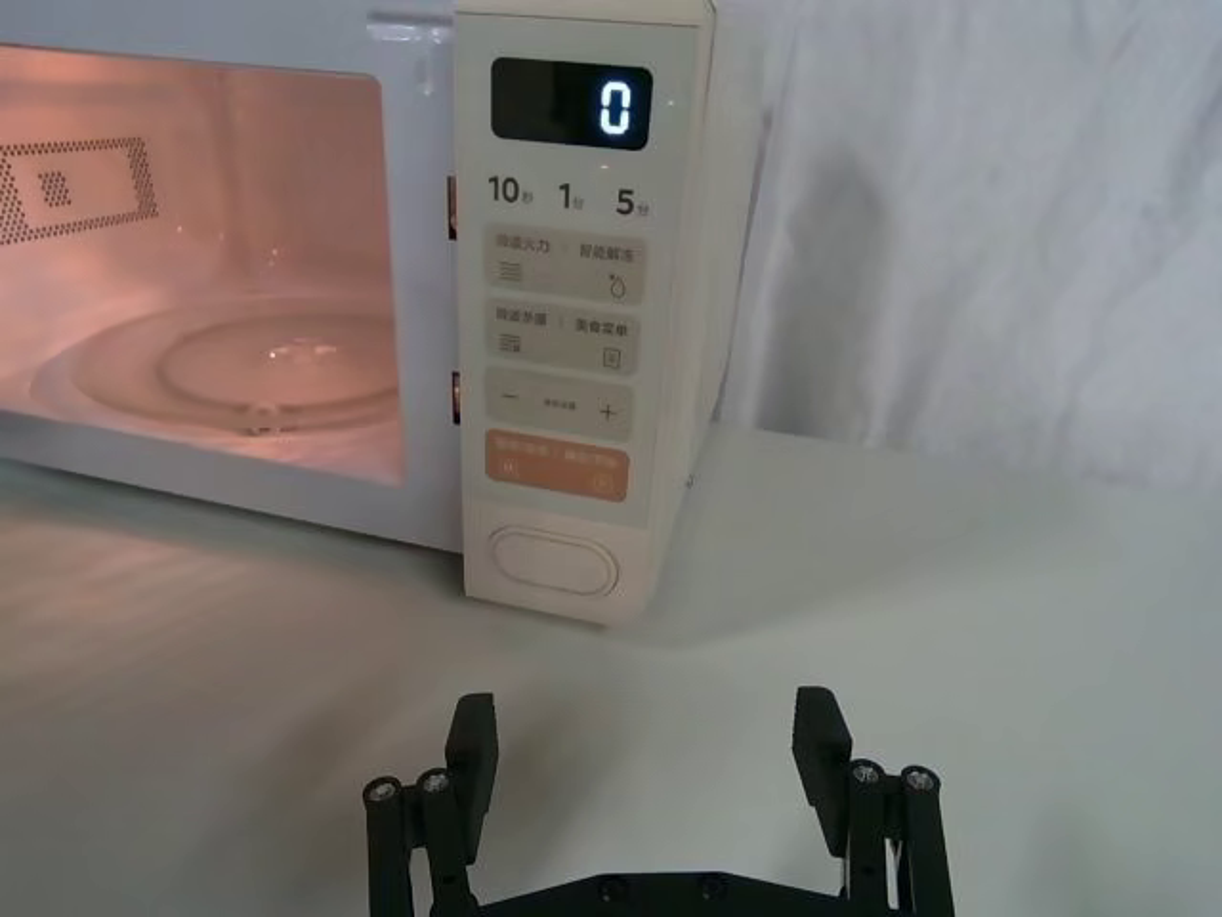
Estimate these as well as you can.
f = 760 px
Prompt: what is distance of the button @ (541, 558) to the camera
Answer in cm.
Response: 32.1 cm

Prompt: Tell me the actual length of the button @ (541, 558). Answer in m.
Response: 0.055 m

